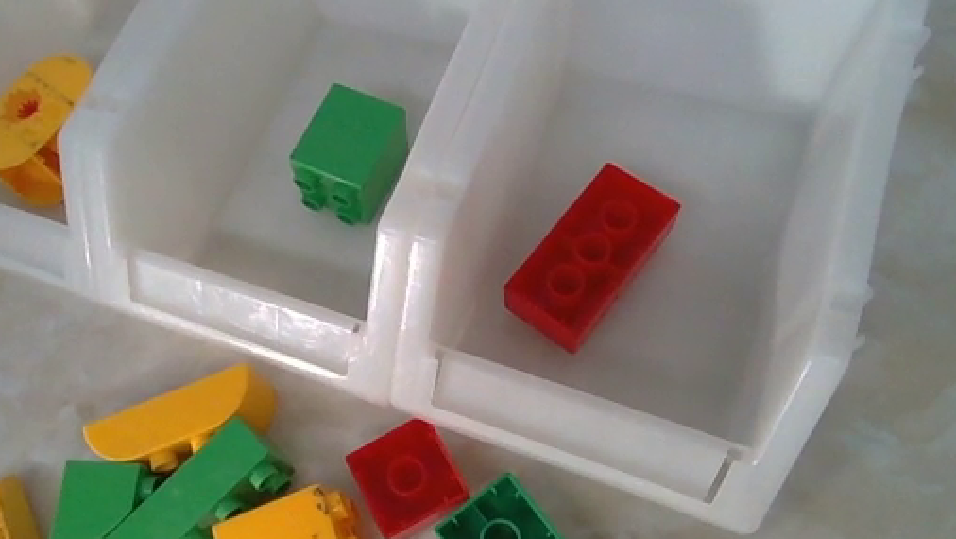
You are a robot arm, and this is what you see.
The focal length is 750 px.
### Getting the small red brick at x=407, y=475 to the long red brick at x=590, y=254 means moving it which way on screen, right or left?
Right

### Check this for me: is the small red brick at x=407, y=475 narrower than 0.7 inches? Write 1 for yes and 0 for no.
0

### vertically in the picture, does the long red brick at x=590, y=254 go down or up to reach the small red brick at x=407, y=475?
Down

### With fingers that open to 0.9 inches, is the long red brick at x=590, y=254 too wide for the gripper to close around it? Write 1 for yes and 0 for no.
1

